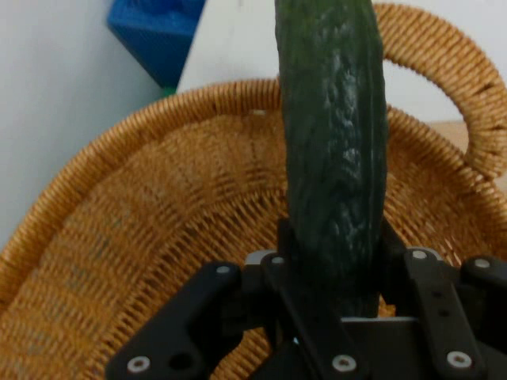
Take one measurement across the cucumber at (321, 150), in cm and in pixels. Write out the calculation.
True size ≈ 3.1 cm
Edges: (286, 153), (386, 147)
Size in pixels = sqrt((386 - 286)^2 + (153 - 147)^2) = 100 px
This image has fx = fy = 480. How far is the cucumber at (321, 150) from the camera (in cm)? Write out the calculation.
Distance = focal length * true size / size in pixels = 480 * 3.1 / 100 = 14.9 cm
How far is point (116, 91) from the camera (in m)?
0.593
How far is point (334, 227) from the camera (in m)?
0.151
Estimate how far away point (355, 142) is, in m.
0.144
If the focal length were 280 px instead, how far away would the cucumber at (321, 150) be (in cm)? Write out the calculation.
Distance = focal length * true size / size in pixels = 280 * 3.1 / 100 = 8.7 cm
